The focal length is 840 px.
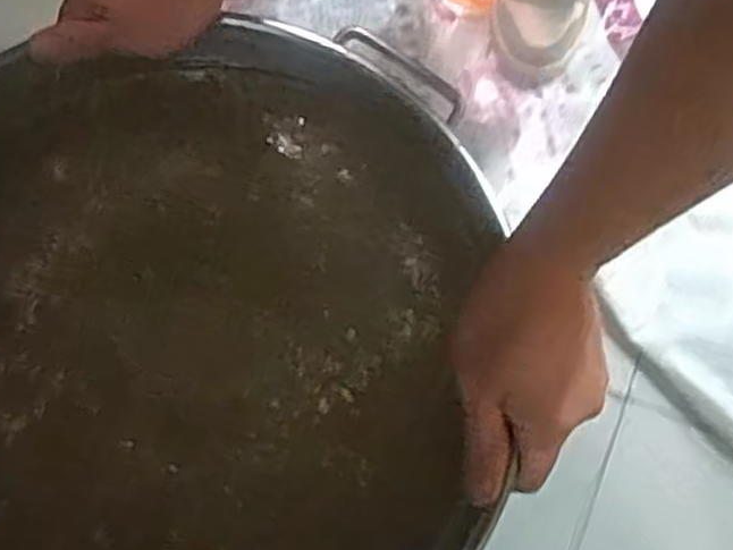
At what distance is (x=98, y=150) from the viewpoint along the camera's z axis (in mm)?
535

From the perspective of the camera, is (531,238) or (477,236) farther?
(477,236)

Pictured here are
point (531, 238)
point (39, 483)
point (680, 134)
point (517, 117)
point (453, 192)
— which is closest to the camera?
point (680, 134)

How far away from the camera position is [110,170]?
52.8 centimetres

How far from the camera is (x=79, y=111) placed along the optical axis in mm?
547

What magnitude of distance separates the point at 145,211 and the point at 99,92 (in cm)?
9.6

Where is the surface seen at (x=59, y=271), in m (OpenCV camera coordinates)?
(-0.189, -0.002, 0.503)

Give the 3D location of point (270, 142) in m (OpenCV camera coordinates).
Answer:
(-0.063, -0.086, 0.541)

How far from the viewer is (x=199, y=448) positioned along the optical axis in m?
0.486

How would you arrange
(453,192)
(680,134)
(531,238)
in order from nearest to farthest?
(680,134) → (531,238) → (453,192)

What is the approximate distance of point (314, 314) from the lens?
51.1 cm

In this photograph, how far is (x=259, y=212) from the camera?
529 mm

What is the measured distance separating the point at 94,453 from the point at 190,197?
16.8 cm

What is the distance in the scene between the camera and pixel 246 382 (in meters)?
0.498

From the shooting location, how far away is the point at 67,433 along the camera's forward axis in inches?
18.91

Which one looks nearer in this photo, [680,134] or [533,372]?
[680,134]

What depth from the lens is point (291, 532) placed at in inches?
18.59

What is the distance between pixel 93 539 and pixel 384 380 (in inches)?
7.53

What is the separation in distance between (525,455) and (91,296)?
270 mm

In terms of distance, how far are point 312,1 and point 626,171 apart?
66.7 centimetres

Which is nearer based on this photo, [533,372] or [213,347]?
[533,372]

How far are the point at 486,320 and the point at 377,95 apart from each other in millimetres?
187

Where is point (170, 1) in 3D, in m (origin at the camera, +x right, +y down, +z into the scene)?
(-0.112, -0.156, 0.472)
